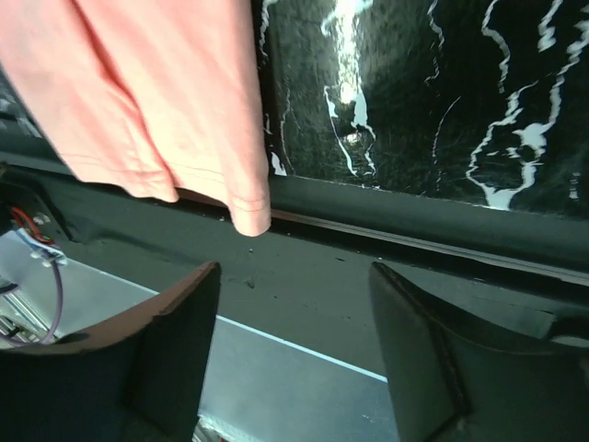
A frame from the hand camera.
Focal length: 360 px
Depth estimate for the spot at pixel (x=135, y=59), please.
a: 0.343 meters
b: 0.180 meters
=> b
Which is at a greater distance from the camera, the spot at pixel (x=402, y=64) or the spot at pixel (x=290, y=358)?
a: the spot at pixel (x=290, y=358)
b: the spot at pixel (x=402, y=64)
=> a
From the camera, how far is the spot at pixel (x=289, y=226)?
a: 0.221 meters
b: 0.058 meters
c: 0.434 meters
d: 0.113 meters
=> a
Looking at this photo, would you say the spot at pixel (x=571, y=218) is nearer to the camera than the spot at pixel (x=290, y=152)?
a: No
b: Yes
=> b
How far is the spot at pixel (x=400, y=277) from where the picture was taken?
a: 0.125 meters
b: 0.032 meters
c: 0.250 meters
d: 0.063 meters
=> a
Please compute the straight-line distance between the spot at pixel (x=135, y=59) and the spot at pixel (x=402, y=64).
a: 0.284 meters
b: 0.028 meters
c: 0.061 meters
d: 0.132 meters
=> d
